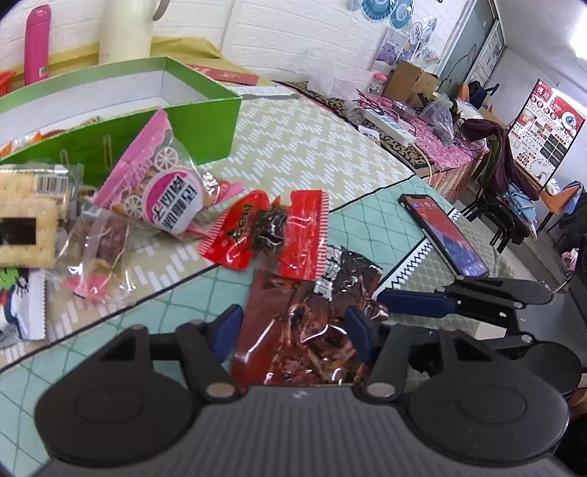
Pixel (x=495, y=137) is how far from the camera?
~119.8 cm
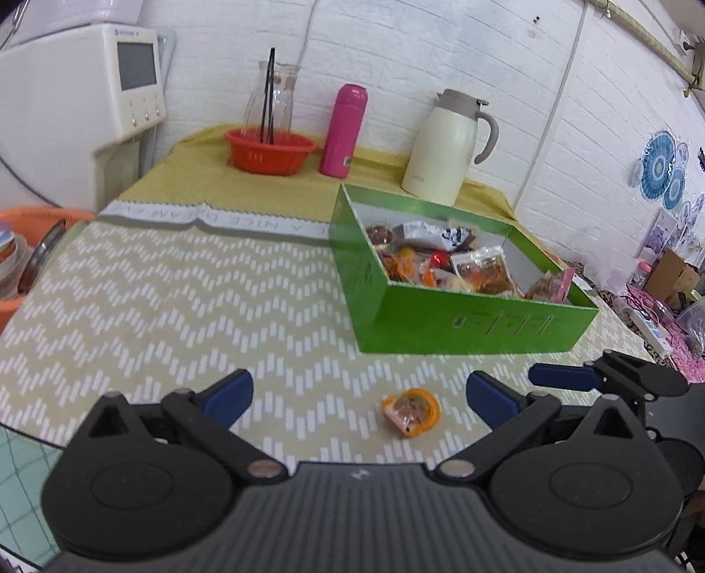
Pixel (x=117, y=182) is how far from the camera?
~50.0 cm
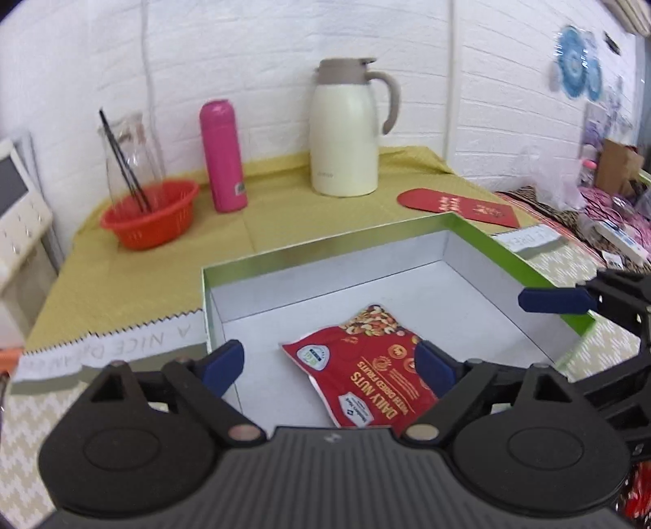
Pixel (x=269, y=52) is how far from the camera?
~44.9 cm
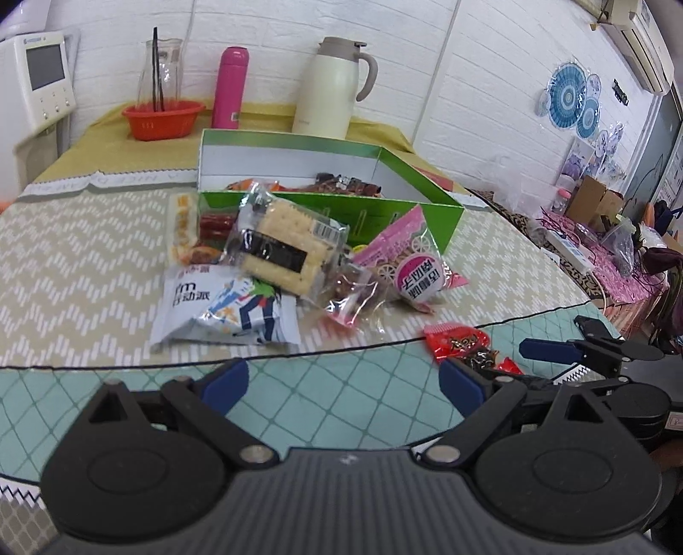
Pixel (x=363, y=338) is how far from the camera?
~24.1 cm
